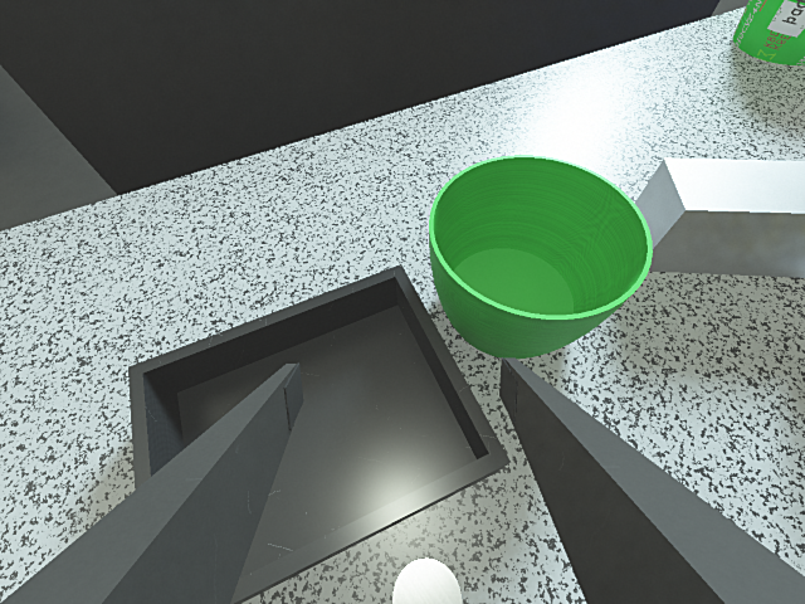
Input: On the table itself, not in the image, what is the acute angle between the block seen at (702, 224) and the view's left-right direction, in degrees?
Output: 5
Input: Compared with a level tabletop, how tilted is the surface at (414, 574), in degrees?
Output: 0
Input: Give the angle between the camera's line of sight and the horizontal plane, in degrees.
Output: 59
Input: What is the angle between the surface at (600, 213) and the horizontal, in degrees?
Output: 86
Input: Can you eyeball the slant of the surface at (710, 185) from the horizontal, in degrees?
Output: 0
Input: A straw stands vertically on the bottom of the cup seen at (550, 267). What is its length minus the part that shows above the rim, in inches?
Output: 2
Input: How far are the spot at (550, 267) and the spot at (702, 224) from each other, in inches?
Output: 3
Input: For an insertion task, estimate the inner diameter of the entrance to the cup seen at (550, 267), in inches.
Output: 3
